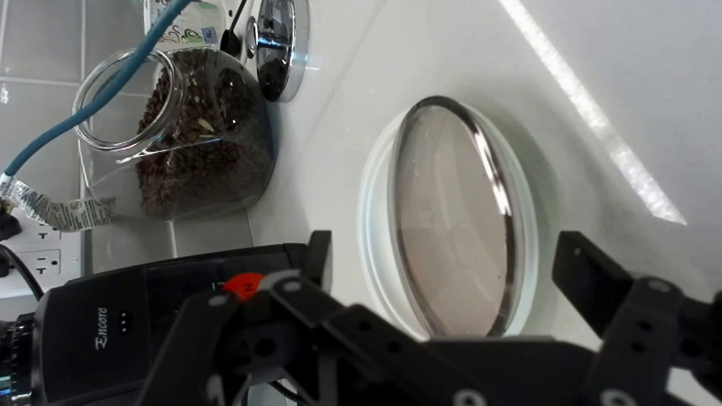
the white plate @ (372, 225) depth (from camera): 28.8 centimetres
depth at the spot at (100, 296): 31.8 centimetres
the spot at (218, 285) depth value: 35.0 centimetres
